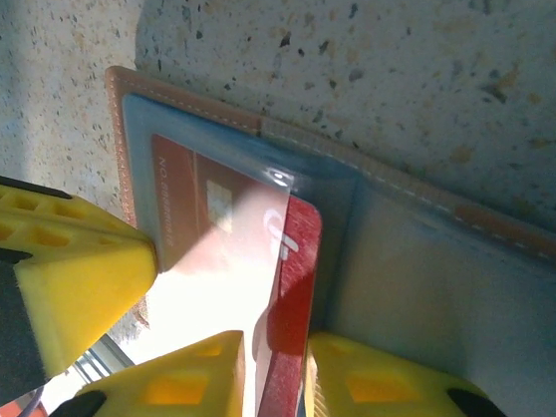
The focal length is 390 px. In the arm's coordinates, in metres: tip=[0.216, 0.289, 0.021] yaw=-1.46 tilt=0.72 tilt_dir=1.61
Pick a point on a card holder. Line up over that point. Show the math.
Card holder: pixel (425, 279)
Spot straight below the gripper: (279, 343)
Error right in the image ≈ 0.029 m
Error up in the image ≈ 0.027 m
Image right, in the arm's axes = (cos(yaw), sin(yaw)) = (cos(-1.46), sin(-1.46)) = (0.111, -0.994)
Image up, in the arm's axes = (-sin(yaw), cos(yaw)) = (0.994, 0.111)
Move = error right × image right + error up × image up = 0.029 × (0.111, -0.994) + 0.027 × (0.994, 0.111) = (0.030, -0.026) m
Target = tip + move = (0.216, 0.289) + (0.030, -0.026) = (0.246, 0.263) m
Length of the move = √(0.030² + (-0.026)²) = 0.040 m
Lined up before moving (within 0.02 m)? 0.040 ≥ 0.02, so no
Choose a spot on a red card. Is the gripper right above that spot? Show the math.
Red card: pixel (291, 300)
Spot straight below the gripper: (279, 343)
Error right in the image ≈ 0.003 m
Error up in the image ≈ 0.014 m
Image right, in the arm's axes = (cos(yaw), sin(yaw)) = (cos(-1.46), sin(-1.46)) = (0.111, -0.994)
Image up, in the arm's axes = (-sin(yaw), cos(yaw)) = (0.994, 0.111)
Move = error right × image right + error up × image up = 0.003 × (0.111, -0.994) + 0.014 × (0.994, 0.111) = (0.014, -0.001) m
Target = tip + move = (0.216, 0.289) + (0.014, -0.001) = (0.230, 0.288) m
Length of the move = √(0.014² + (-0.001)²) = 0.014 m
Lined up (within 0.02 m)? 0.014 < 0.02, so yes
